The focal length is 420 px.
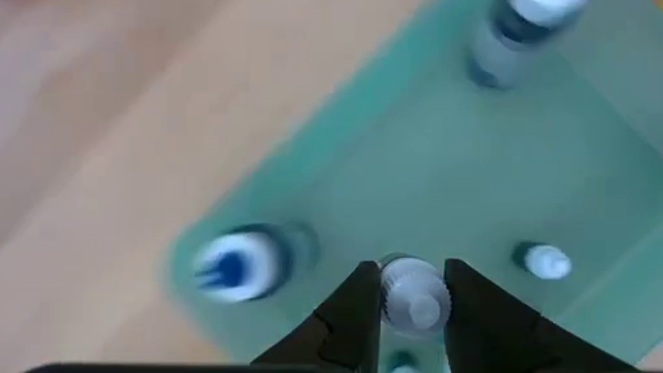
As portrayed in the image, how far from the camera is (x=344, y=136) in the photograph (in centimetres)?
26.9

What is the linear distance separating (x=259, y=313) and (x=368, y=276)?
0.633 ft

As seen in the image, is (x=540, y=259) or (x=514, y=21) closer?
(x=514, y=21)

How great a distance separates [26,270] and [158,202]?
0.098 meters

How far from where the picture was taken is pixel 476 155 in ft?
0.854

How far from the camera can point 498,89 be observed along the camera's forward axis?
0.261m

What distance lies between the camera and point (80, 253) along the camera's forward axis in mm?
280

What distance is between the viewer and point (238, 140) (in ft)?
0.903

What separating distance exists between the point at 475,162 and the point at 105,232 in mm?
240

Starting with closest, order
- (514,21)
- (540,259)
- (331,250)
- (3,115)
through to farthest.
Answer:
(514,21), (540,259), (331,250), (3,115)

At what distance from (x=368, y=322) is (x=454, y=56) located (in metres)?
0.232

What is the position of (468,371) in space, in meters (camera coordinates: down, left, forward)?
(0.029, -0.021, 0.063)

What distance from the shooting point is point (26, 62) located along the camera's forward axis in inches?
11.47

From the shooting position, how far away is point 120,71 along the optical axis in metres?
0.285

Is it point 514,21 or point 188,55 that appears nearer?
point 514,21

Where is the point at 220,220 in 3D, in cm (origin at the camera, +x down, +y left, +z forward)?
(2.2, 7.0, 27.3)

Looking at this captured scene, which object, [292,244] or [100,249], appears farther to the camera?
[100,249]

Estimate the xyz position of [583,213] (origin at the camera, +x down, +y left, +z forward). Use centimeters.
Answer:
(1.7, -15.7, 25.2)

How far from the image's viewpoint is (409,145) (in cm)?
26.5

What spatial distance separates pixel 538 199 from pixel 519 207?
1.2 cm

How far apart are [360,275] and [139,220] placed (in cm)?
22.5

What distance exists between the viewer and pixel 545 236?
253 mm

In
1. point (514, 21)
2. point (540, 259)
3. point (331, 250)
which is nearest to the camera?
point (514, 21)
